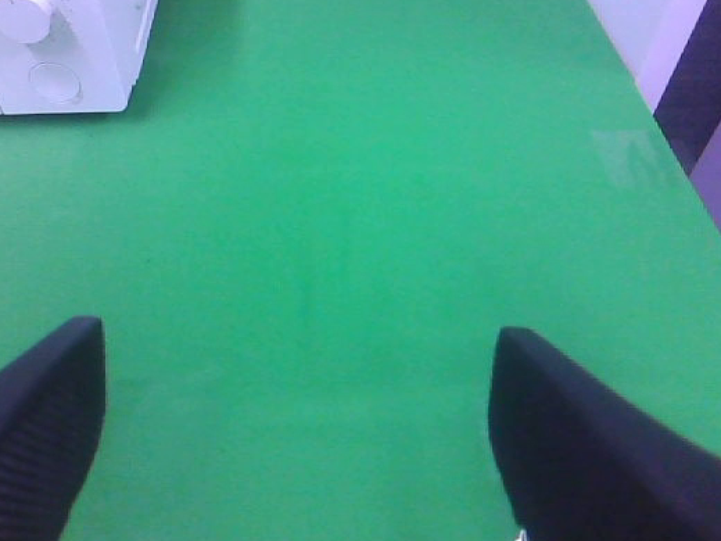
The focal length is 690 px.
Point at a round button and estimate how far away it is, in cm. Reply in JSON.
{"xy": [57, 83], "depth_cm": 49.1}
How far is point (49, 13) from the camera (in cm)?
43.9
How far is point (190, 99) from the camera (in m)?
0.541
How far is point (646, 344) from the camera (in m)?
0.392
